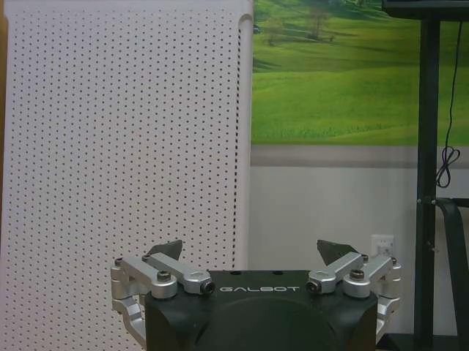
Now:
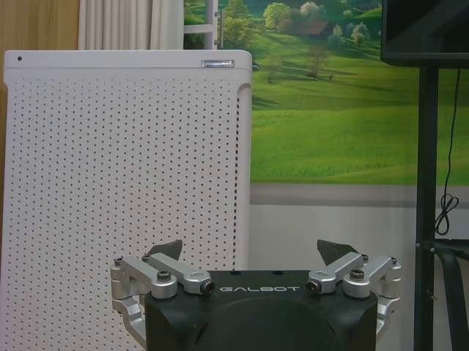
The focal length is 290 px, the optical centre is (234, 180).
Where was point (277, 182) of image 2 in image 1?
[278, 144]
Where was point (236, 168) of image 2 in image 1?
[237, 98]
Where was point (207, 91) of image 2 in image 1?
[208, 23]
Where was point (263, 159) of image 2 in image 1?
[264, 121]
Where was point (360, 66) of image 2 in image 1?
[360, 27]
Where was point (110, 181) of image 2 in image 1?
[111, 112]
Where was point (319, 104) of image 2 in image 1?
[319, 65]
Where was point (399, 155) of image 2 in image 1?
[399, 116]
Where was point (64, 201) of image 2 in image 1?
[65, 133]
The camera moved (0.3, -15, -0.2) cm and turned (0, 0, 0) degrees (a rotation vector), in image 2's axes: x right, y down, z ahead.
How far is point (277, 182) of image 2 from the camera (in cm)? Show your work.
In image 1: (278, 144)
Lens distortion: small
With the camera's turn undone = (278, 144) rotated by (0, 0, 0) degrees = (278, 144)
Disparity in y = 144 − 182 = -38 px
Pixels from centre = 144 − 180 = -36 px
Depth = (focal length × move down − pixels from centre × move ahead) ÷ disparity = (290 × (-15) − (-36) × (-0.2)) ÷ (-38) = (-4350 − 7.2) ÷ (-38) = -4357.2 ÷ (-38) = 114.7 cm
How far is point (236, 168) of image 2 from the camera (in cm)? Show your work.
In image 1: (237, 98)
Lens distortion: small
With the camera's turn undone = (237, 98) rotated by (0, 0, 0) degrees = (237, 98)
Disparity in y = 98 − 168 = -70 px
Pixels from centre = 98 − 180 = -82 px
Depth = (focal length × move down − pixels from centre × move ahead) ÷ disparity = (290 × (-15) − (-82) × (-0.2)) ÷ (-70) = (-4350 − 16.4) ÷ (-70) = -4366.4 ÷ (-70) = 62.4 cm
